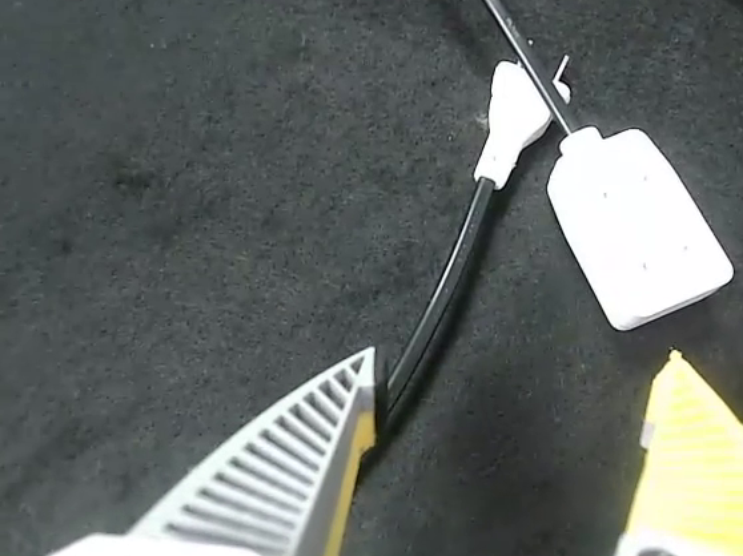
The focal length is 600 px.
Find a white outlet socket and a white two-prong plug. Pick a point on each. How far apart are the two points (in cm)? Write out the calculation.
White outlet socket: at (637, 226), depth: about 15.6 cm
White two-prong plug: at (514, 117), depth: about 18.1 cm
Gap in the image plane: about 4.4 cm
Depth gap = 18.1 - 15.6 = 2.5 cm
Distance = sqrt(gap in the image plane^2 + depth gap^2) = sqrt(4.4^2 + 2.5^2) = 5.1 cm
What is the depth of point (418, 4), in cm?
21.2
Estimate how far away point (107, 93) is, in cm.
20.7
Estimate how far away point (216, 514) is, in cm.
8.4
